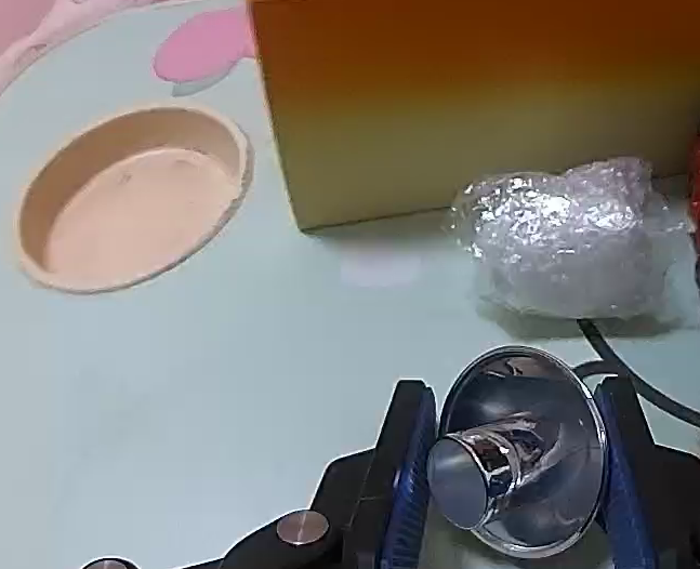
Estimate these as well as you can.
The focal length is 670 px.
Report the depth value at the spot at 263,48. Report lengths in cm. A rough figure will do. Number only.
13
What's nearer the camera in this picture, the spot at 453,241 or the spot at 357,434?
spot at 357,434
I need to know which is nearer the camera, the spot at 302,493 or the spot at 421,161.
spot at 302,493
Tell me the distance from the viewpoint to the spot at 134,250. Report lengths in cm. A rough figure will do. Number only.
18
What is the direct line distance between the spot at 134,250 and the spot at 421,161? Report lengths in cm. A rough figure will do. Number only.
8
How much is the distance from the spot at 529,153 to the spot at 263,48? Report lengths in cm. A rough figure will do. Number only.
7
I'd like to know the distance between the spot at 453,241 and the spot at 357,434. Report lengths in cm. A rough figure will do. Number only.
6
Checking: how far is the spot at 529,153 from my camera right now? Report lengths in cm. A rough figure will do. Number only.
15
